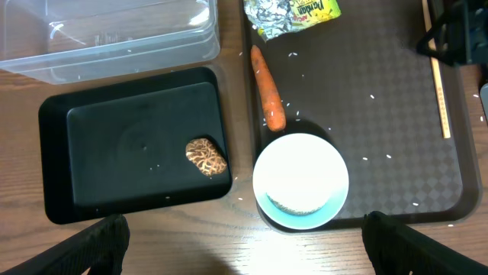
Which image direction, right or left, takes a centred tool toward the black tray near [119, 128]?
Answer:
Left
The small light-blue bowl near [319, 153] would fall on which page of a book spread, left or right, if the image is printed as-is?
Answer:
Right
